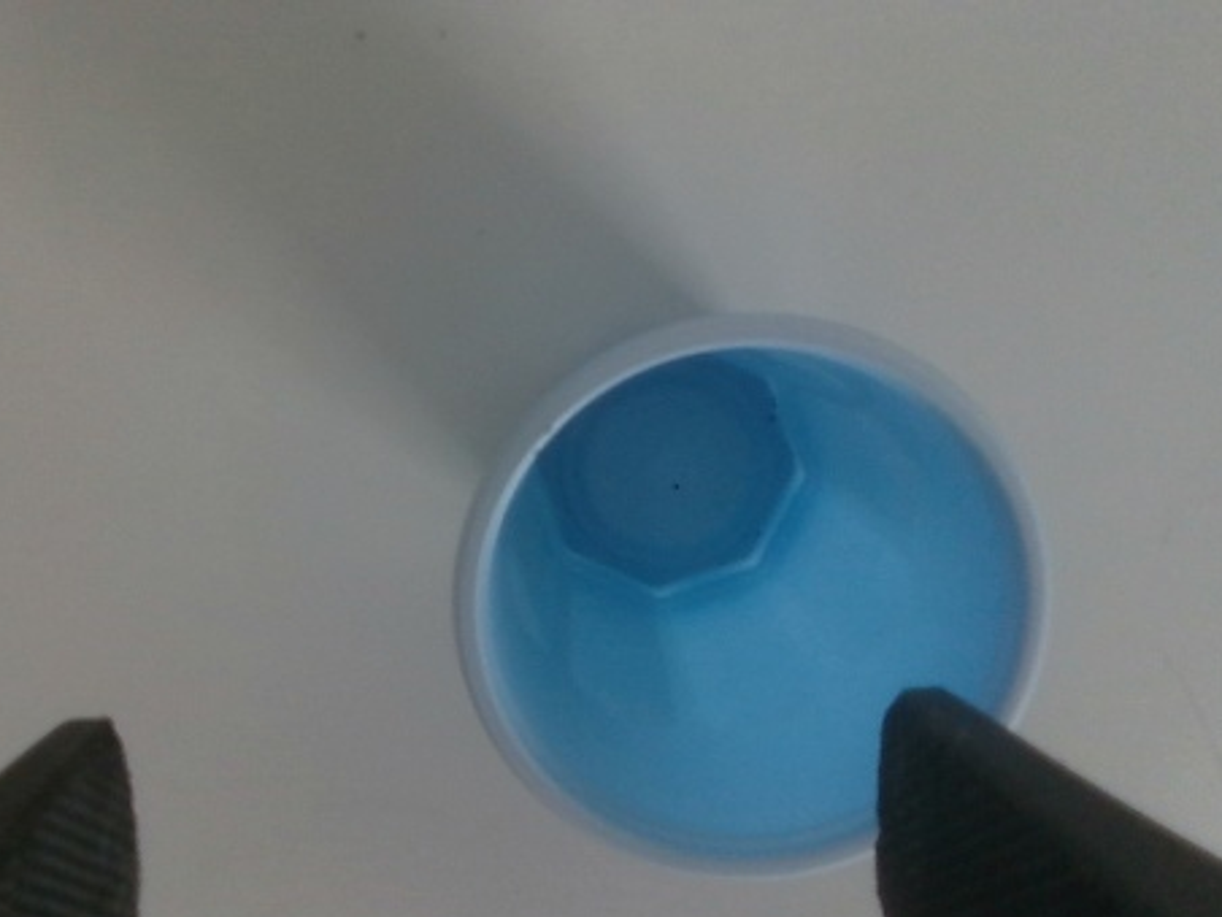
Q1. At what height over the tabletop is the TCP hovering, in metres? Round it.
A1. The drop is 0.11m.

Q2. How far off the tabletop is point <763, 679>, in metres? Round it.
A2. Its height is 0.03m.

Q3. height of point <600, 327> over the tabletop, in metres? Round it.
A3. It's 0.00m up.

